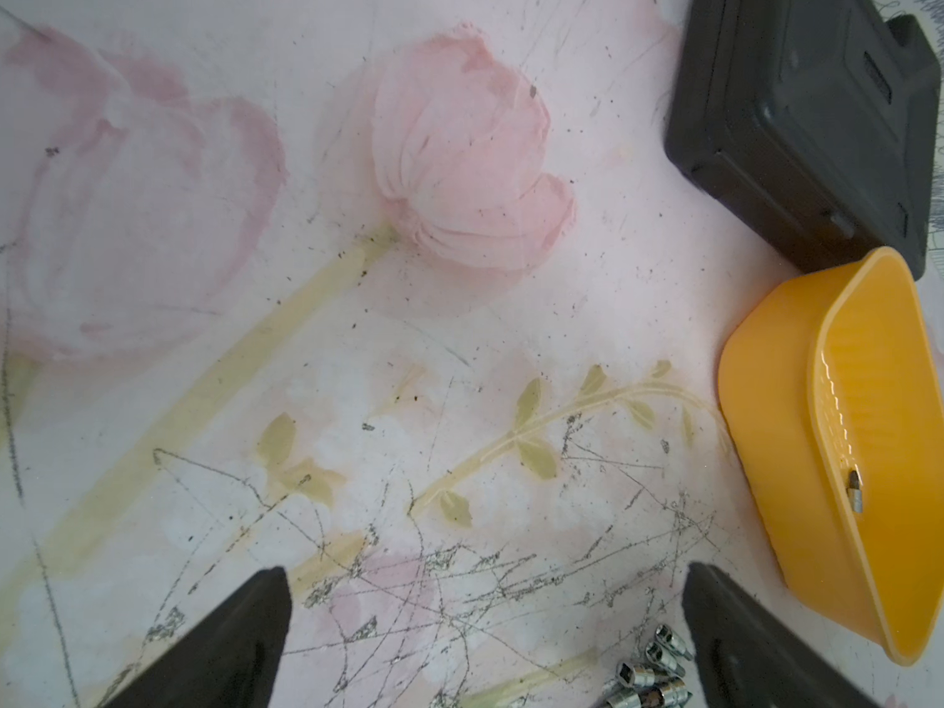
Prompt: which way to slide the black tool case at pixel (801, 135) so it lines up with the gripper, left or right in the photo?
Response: left

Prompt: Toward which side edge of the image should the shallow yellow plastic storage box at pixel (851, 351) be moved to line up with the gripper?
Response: left

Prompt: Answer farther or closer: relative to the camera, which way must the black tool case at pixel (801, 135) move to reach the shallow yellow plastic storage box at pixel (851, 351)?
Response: farther

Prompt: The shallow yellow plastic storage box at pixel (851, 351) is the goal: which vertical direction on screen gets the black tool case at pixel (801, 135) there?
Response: down

